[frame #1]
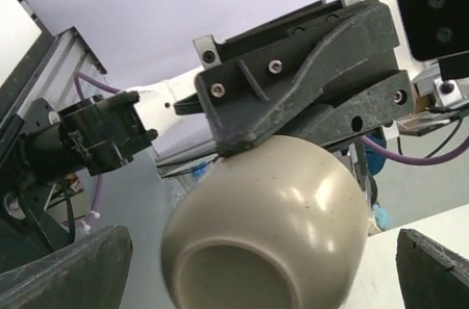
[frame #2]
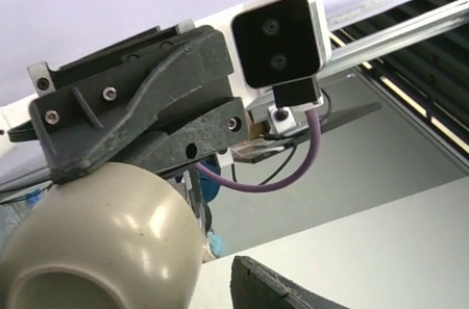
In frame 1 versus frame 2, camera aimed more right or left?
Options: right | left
left
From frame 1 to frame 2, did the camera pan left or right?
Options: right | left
right
